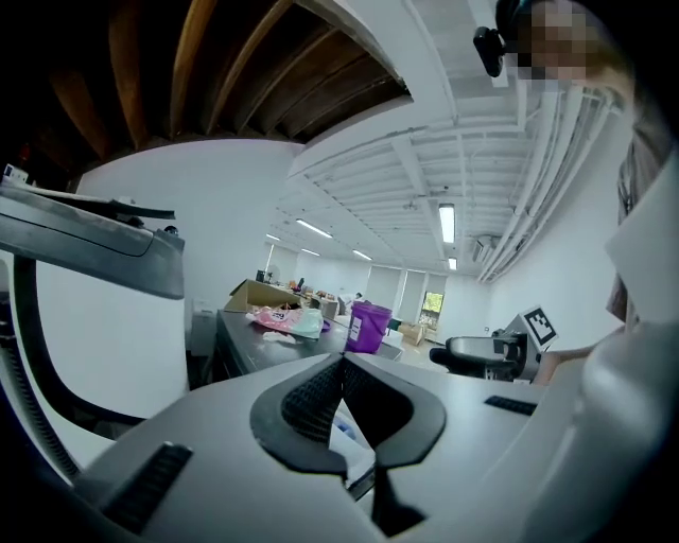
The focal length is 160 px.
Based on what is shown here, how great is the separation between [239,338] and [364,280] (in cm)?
435.4

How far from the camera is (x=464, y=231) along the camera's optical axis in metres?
2.431

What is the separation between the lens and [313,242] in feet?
14.823

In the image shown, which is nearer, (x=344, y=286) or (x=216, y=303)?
(x=216, y=303)

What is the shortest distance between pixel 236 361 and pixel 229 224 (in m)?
1.290

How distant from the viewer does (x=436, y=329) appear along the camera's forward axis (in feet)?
13.837

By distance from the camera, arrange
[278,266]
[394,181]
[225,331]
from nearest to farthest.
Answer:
[225,331]
[394,181]
[278,266]

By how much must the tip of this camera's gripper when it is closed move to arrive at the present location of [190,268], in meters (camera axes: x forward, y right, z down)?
(0.885, -1.173, -0.091)

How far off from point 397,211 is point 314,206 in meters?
1.620

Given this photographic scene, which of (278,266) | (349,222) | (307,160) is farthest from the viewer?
(278,266)

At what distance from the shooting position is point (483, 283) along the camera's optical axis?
3784mm

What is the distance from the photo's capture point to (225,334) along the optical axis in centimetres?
41.0

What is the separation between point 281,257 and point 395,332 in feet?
12.090

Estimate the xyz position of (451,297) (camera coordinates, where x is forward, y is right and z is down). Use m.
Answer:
(4.218, 3.372, 0.719)

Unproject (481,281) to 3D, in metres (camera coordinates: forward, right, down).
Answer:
(3.830, 4.197, 0.237)

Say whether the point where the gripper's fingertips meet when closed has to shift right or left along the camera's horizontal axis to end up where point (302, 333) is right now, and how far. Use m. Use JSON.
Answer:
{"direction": "left", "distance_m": 0.133}

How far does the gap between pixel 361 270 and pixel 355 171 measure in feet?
10.110

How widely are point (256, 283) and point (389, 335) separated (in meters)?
2.735

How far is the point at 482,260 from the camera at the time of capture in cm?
307.1

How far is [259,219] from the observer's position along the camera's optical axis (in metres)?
1.428

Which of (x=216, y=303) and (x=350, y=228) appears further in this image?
(x=350, y=228)

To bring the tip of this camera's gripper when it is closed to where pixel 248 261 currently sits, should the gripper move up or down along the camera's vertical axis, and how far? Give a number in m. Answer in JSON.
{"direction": "up", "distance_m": 0.171}

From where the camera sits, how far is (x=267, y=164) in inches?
52.42

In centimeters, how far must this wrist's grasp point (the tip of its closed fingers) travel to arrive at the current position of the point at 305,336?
48.4

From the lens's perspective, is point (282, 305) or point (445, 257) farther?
point (445, 257)

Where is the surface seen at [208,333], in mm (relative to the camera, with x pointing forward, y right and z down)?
(849, -857, 395)

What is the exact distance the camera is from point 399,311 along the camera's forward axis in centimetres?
460.5
